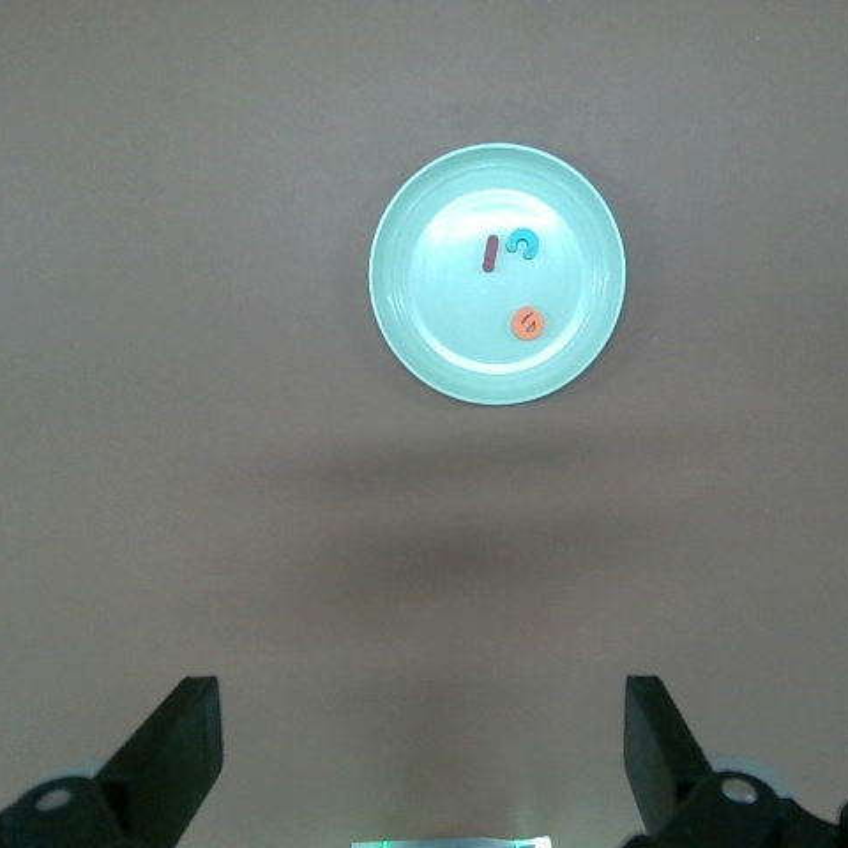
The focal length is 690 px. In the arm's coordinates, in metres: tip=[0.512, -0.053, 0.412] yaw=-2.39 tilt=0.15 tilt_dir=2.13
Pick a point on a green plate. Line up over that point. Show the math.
Green plate: pixel (453, 281)
Where the gripper would land: (470, 392)
Gap right in the picture ~ -0.012 m
Gap up in the picture ~ 0.087 m
Picture right, in the arm's axes = (cos(yaw), sin(yaw)) = (cos(-2.39), sin(-2.39)) = (-0.731, -0.683)
Picture up, in the arm's axes = (-sin(yaw), cos(yaw)) = (0.683, -0.731)
Move = gap right * picture right + gap up * picture up = -0.012 * (-0.731, -0.683) + 0.087 * (0.683, -0.731) = (0.068, -0.055) m
Goal = tip + move = (0.512, -0.053) + (0.068, -0.055) = (0.580, -0.108) m
Distance to move = sqrt(0.068**2 + (-0.055)**2) = 0.087 m
Lined up already (within 0.02 m)? 0.087 >= 0.02, so no
